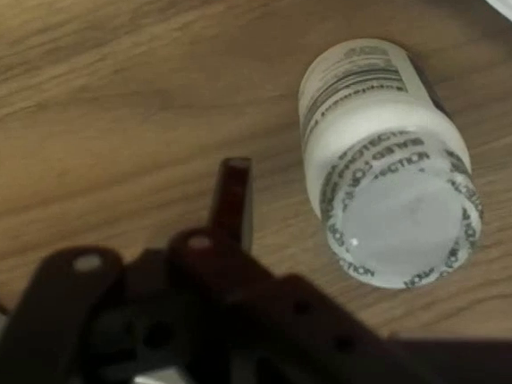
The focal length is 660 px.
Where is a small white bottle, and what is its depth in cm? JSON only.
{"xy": [394, 197], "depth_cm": 15.7}
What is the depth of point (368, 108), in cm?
17.5
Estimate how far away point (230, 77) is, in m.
0.233
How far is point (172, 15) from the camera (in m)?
0.224
